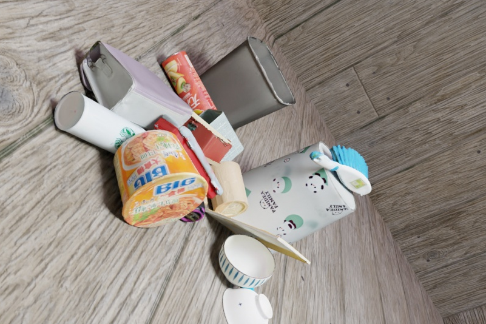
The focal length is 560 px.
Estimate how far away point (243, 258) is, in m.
1.11
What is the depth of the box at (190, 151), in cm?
108.1
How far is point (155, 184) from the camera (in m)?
0.89
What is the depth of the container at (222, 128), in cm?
130.7
